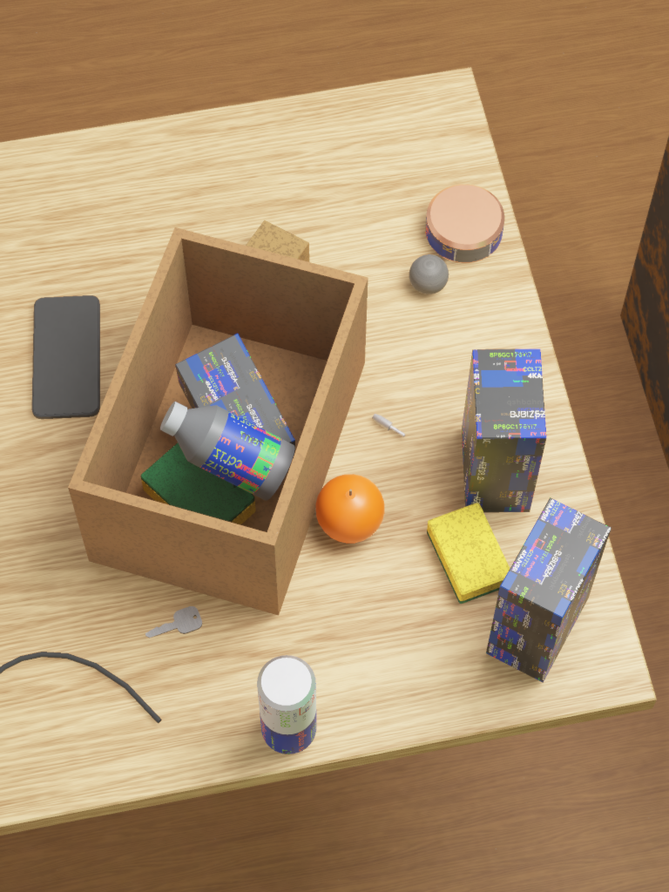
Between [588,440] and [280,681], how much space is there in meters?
1.113

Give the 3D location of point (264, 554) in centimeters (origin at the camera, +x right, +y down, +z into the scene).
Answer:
(-6.5, 10.0, 172.9)

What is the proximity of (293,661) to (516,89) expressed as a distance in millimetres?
1529

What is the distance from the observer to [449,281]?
2.032 metres

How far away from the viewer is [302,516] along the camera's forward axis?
6.012 ft

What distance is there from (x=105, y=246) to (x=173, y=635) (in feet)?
1.518

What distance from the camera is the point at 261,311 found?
1.933 m

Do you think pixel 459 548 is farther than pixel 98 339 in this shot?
No

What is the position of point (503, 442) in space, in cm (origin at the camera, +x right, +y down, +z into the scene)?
(16.0, -0.4, 176.6)

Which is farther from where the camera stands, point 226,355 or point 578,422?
point 578,422

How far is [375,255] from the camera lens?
204.7cm

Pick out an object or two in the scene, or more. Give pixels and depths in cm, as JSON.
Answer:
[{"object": "ball", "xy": [429, 274], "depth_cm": 199.0}, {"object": "can", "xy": [464, 223], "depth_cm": 202.5}]

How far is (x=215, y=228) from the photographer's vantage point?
2.062 m

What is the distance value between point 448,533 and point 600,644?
0.607 feet

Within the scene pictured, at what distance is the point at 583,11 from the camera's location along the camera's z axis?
3048 mm

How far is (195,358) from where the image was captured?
1836mm

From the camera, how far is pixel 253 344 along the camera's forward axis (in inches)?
78.43

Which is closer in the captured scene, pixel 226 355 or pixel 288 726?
pixel 288 726
